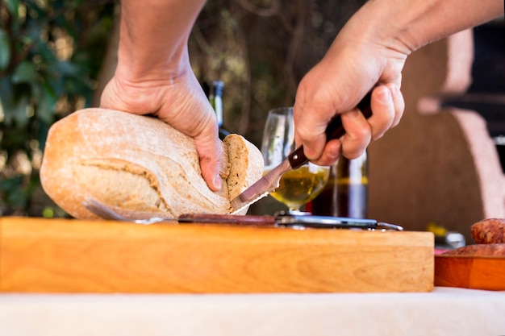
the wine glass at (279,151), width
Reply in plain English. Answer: The wine glass at (279,151) has a width of 0.09 meters.
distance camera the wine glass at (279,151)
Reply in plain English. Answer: The photo places the wine glass at (279,151) at a depth of 1.33 meters.
